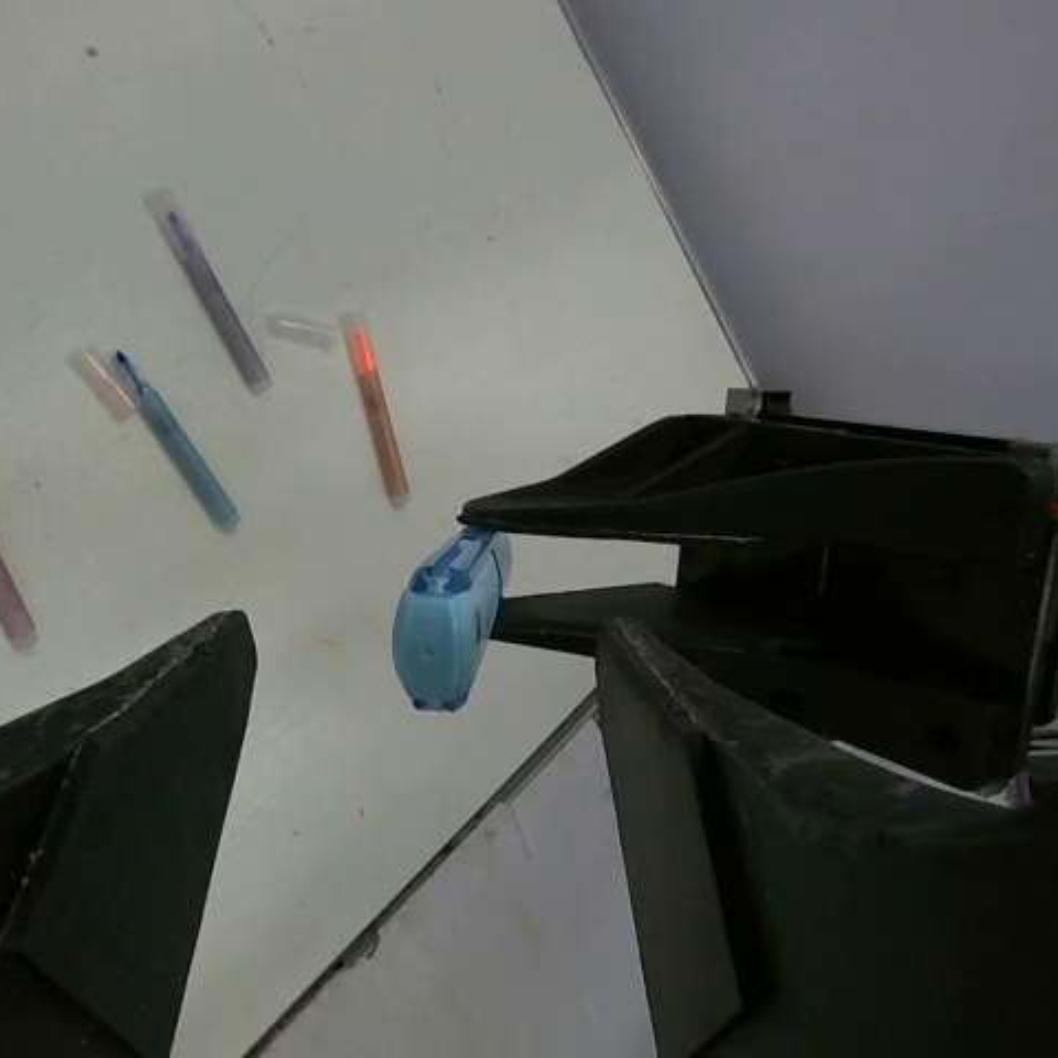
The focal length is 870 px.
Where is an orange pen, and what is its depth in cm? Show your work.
Pixel: (353, 329)
Edge pixels: (350, 314), (402, 503)
Apparent size = √((402 − 350)² + (503 − 314)²) = 196 px
Physical size ≈ 11.9 cm
Depth = focal length × physical size ÷ apparent size = 870 × 11.9 ÷ 196 = 52.8 cm
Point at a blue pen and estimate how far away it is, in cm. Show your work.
Pixel: (153, 408)
Edge pixels: (114, 352), (232, 525)
Apparent size = √((232 − 114)² + (525 − 352)²) = 209 px
Physical size ≈ 10.7 cm
Depth = focal length × physical size ÷ apparent size = 870 × 10.7 ÷ 209 = 44.5 cm
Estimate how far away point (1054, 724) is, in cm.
18.7
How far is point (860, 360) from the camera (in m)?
0.731
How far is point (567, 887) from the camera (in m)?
0.561
